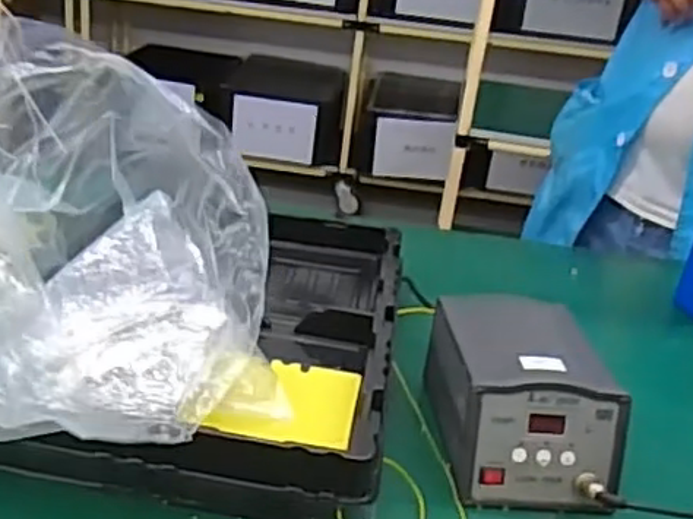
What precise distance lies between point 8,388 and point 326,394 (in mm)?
261

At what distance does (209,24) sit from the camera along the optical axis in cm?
277.8

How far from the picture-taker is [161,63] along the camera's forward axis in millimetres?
2868

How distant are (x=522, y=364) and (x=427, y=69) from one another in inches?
83.06

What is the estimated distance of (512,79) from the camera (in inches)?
100.83

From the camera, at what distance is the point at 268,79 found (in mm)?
2840

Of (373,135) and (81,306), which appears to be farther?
(373,135)

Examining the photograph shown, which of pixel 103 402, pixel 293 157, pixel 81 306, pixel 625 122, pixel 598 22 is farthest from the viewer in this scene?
pixel 293 157

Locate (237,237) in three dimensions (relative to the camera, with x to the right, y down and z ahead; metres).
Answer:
(-0.085, -0.017, 0.693)

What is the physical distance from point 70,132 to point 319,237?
0.384 m

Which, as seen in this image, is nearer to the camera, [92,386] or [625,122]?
[92,386]

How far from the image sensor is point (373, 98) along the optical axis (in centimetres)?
280.9

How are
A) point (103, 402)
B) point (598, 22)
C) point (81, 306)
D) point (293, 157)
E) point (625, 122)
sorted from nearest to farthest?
point (103, 402) → point (81, 306) → point (625, 122) → point (598, 22) → point (293, 157)

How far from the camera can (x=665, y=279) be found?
119.0 centimetres

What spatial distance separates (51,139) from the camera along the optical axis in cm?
66.5

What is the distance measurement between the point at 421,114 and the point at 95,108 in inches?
84.65

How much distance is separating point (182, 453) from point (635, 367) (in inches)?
22.61

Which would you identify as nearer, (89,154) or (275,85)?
(89,154)

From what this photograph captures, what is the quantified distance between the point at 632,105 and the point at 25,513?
98.2 centimetres

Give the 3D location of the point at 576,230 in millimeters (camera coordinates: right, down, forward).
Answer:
(345, -43, 1367)

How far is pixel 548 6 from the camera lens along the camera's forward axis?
8.450 ft

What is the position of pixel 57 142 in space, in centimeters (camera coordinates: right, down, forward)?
(-22.0, -8.9, 66.9)

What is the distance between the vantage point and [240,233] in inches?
27.31
